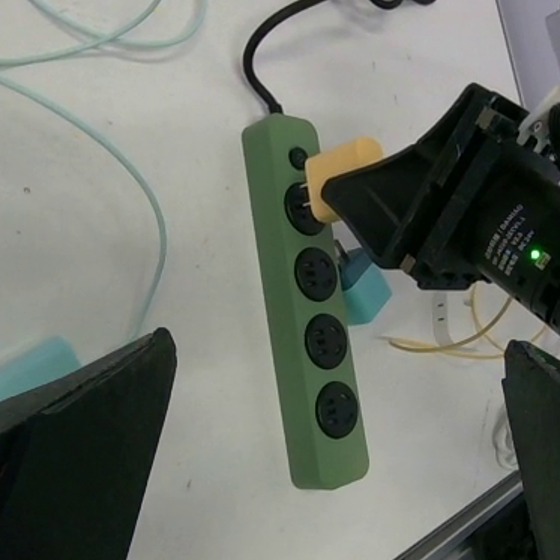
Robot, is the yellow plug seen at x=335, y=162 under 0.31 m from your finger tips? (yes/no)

Yes.

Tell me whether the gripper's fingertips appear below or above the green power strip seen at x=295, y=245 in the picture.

Below.

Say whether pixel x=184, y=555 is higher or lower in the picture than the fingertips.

Lower.

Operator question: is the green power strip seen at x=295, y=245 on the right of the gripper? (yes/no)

No.

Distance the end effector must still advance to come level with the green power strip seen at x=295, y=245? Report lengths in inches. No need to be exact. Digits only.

7

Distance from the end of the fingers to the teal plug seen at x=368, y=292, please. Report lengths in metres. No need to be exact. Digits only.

0.28

